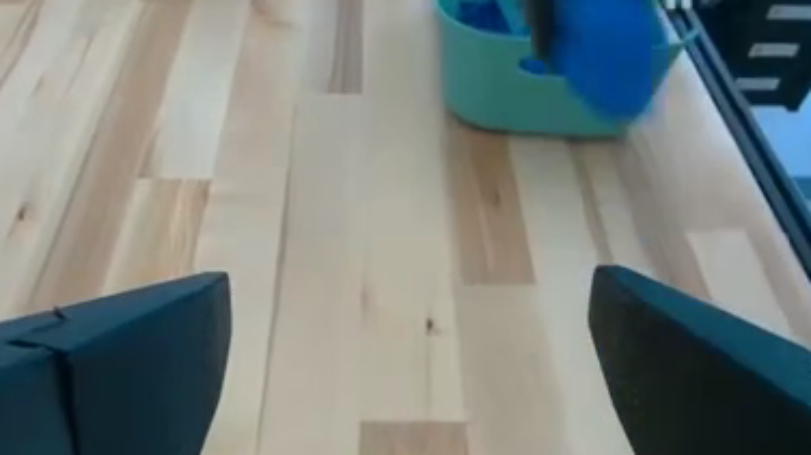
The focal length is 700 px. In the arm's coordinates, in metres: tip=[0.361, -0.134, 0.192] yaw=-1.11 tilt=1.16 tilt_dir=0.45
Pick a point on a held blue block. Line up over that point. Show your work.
Held blue block: pixel (607, 31)
Where the gripper would land: below the picture
Gap right in the picture: about 0.087 m
Gap up in the picture: about 0.160 m
Picture right, in the arm's axes = (cos(yaw), sin(yaw)) = (cos(-1.11), sin(-1.11)) = (0.445, -0.896)
Picture up, in the arm's axes = (-sin(yaw), cos(yaw)) = (0.896, 0.445)
Move = gap right * picture right + gap up * picture up = 0.087 * (0.445, -0.896) + 0.160 * (0.896, 0.445) = (0.182, -0.007) m
Target = tip + move = (0.361, -0.134) + (0.182, -0.007) = (0.543, -0.141) m
Length of the move = sqrt(0.182^2 + (-0.007)^2) = 0.182 m
Lined up already (within 0.02 m)? 0.182 >= 0.02, so no
